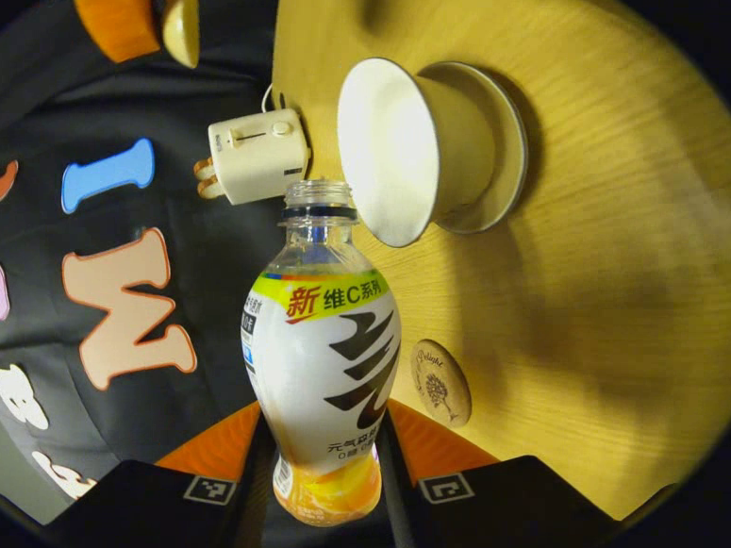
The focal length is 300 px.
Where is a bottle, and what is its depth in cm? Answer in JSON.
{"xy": [324, 357], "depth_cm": 8.4}
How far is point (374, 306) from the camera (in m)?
0.091
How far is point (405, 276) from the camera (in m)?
0.275
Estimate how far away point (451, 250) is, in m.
0.194
